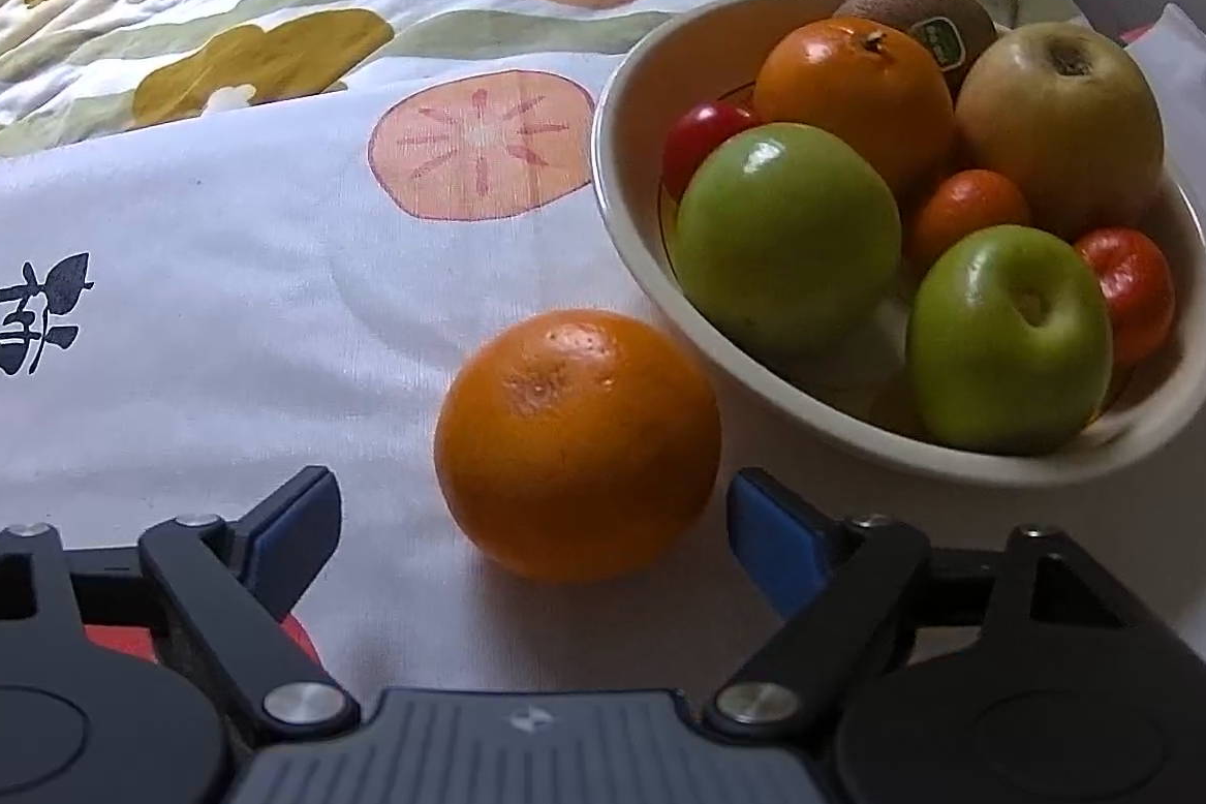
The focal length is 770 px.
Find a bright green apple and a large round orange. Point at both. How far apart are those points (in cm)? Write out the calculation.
Bright green apple: pixel (1009, 327), depth ≈ 13.6 cm
Large round orange: pixel (578, 429), depth ≈ 13.9 cm
Difference across the image ≈ 9.1 cm
Depth difference = 13.9 − 13.6 = 0.3 cm
Total distance = √(difference across the image² + depth difference²) = √(9.1² + 0.3²) = 9.1 cm
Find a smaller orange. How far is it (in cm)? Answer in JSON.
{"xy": [973, 201], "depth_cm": 17.5}
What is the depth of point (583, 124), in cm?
26.1
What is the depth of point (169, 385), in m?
0.20
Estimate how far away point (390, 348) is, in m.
0.21
